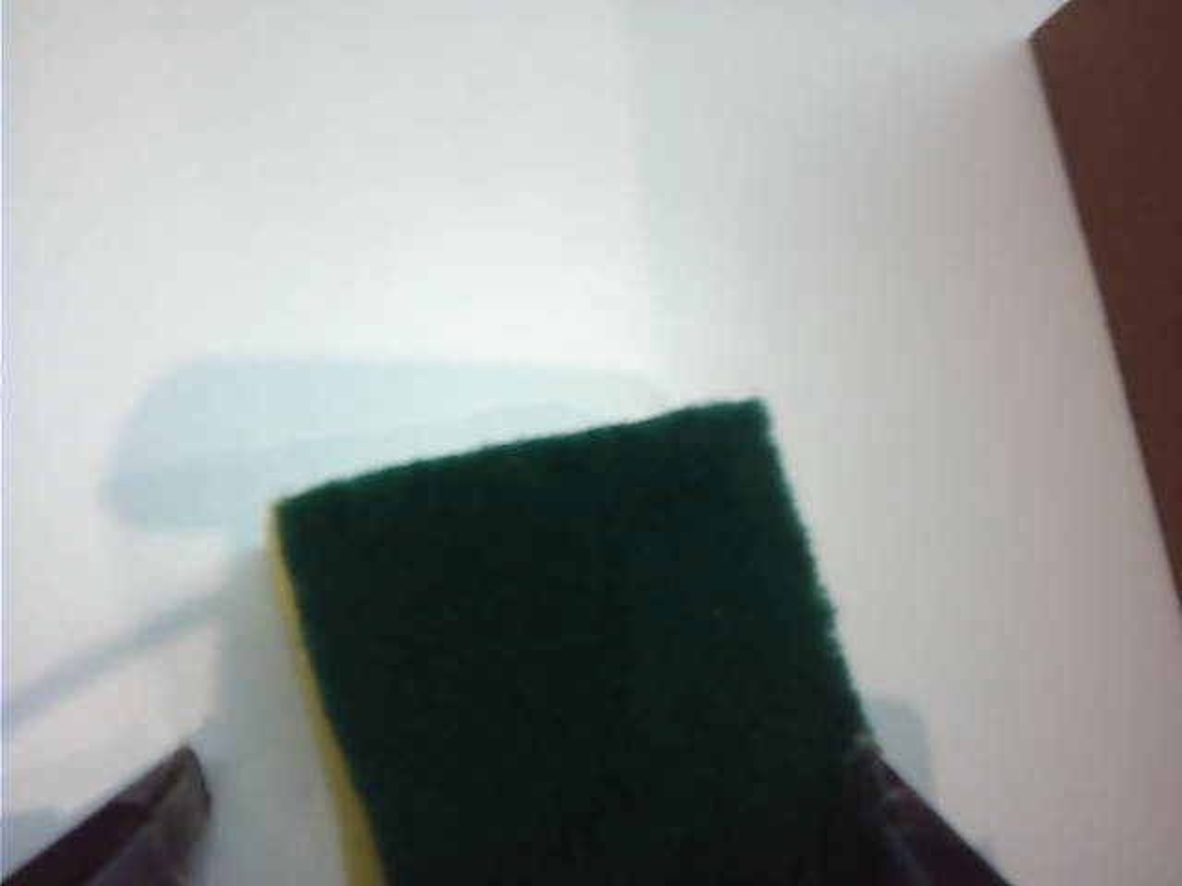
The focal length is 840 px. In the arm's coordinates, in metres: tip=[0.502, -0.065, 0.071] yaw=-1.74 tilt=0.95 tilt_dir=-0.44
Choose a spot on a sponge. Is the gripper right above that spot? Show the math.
Sponge: at (577, 672)
Spot straight below the gripper: (523, 780)
Error right in the picture ≈ 0.005 m
Error up in the picture ≈ 0.012 m
Picture right, in the arm's axes = (cos(yaw), sin(yaw)) = (cos(-1.74), sin(-1.74)) = (-0.168, -0.986)
Picture up, in the arm's axes = (-sin(yaw), cos(yaw)) = (0.986, -0.168)
Move = error right * picture right + error up * picture up = 0.005 * (-0.168, -0.986) + 0.012 * (0.986, -0.168) = (0.011, -0.007) m
New position = tip + move = (0.502, -0.065) + (0.011, -0.007) = (0.513, -0.072) m
Length of the move = sqrt(0.011^2 + (-0.007)^2) = 0.013 m
Lined up (within 0.02 m)? 0.013 < 0.02, so yes
